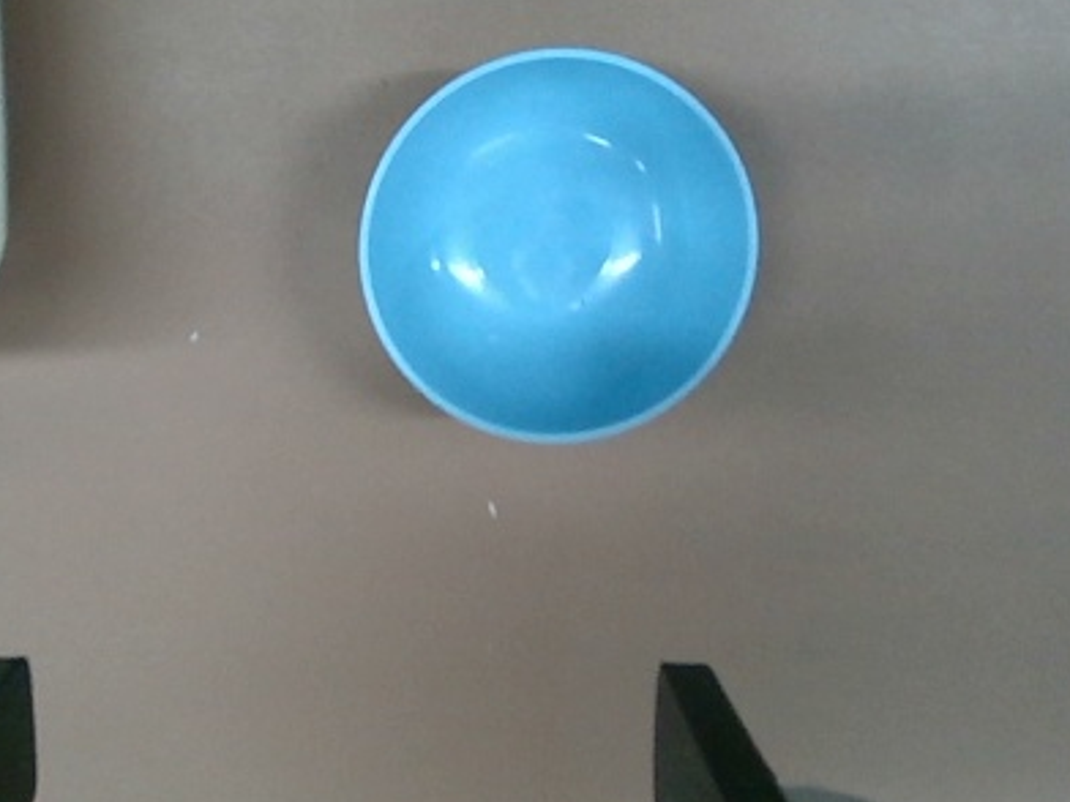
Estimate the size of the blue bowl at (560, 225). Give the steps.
Real span ~ 13.4 cm
Opposite edges: (361, 245), (757, 245)
Span in pixels = 757 - 361 = 396 px
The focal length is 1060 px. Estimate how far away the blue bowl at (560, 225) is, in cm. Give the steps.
Depth = focal length * real span / span in pixels = 1060 * 13.4 / 396 = 35.9 cm
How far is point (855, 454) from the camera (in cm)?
43.0
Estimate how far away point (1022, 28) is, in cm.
39.4
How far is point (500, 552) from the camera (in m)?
0.44
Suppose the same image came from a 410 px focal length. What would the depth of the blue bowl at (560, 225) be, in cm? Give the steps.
Depth = focal length * real span / span in pixels = 410 * 13.4 / 396 = 13.9 cm
